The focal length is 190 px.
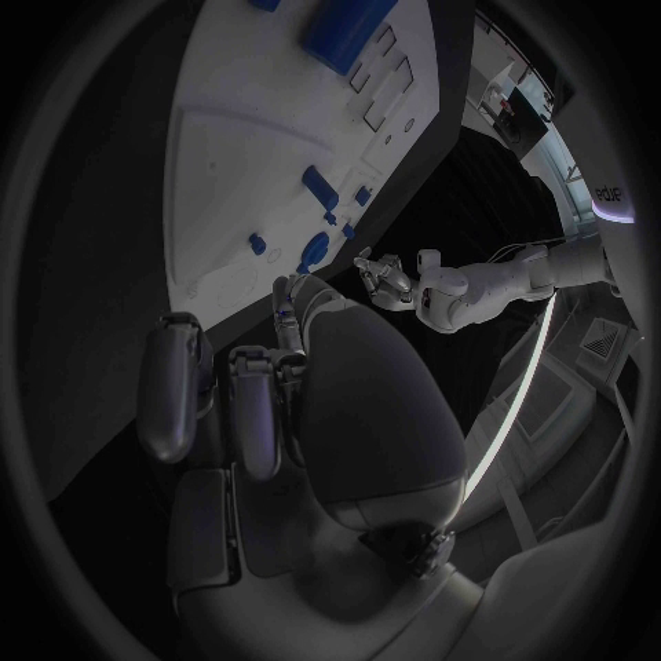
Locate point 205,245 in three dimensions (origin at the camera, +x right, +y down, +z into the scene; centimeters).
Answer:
(-9.4, -5.3, 12.1)

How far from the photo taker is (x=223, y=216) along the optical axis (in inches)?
4.60

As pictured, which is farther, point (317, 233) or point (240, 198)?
point (317, 233)

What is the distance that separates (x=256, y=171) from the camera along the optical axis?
111 millimetres

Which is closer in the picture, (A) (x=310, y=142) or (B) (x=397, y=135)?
(A) (x=310, y=142)

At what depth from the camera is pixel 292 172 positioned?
137mm

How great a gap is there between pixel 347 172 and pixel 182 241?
0.213 m

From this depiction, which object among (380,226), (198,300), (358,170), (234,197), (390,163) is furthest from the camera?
(380,226)

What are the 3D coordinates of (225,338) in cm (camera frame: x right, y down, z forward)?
(-18.4, 1.1, 30.7)

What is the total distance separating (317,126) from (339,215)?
17.8 cm

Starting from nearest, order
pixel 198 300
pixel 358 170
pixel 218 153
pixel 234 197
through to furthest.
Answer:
pixel 218 153, pixel 234 197, pixel 198 300, pixel 358 170

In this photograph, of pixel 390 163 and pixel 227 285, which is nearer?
pixel 227 285

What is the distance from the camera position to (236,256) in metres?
0.160

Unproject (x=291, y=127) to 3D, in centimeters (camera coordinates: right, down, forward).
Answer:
(-2.8, -13.0, 11.2)

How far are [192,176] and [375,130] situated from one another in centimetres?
17.9

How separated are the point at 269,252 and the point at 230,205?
0.112m

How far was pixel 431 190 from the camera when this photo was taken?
0.900 meters

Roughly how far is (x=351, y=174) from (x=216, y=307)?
23.0 centimetres

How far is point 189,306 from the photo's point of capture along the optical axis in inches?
6.59

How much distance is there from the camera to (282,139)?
0.345 ft

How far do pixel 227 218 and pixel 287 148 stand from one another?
63 millimetres

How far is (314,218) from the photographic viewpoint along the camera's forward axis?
250 millimetres

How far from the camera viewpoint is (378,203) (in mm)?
399
